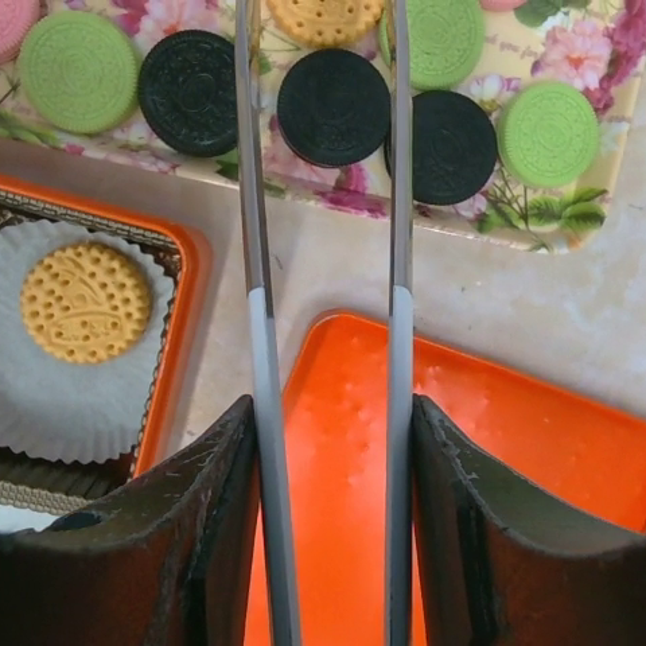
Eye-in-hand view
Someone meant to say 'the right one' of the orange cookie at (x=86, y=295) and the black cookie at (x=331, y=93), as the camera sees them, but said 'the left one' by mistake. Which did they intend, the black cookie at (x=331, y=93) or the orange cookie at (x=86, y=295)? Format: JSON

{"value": "the black cookie"}

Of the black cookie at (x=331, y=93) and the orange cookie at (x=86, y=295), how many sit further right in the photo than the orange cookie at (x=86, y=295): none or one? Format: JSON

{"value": "one"}

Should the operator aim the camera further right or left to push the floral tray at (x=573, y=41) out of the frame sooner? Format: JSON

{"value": "left"}

